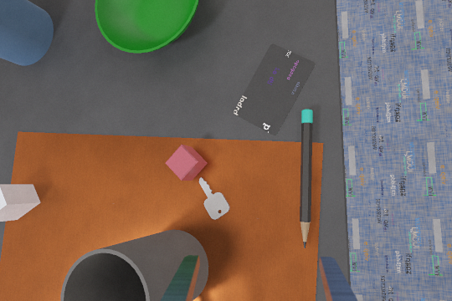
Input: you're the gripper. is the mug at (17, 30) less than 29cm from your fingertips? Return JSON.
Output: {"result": false}
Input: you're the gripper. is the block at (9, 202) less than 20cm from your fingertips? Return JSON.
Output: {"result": false}
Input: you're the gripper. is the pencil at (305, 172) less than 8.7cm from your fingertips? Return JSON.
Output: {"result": false}
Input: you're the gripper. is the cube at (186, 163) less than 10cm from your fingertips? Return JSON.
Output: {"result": false}
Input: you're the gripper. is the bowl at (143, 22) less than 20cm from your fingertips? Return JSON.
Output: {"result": false}
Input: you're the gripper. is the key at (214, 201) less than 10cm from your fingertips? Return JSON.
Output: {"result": false}
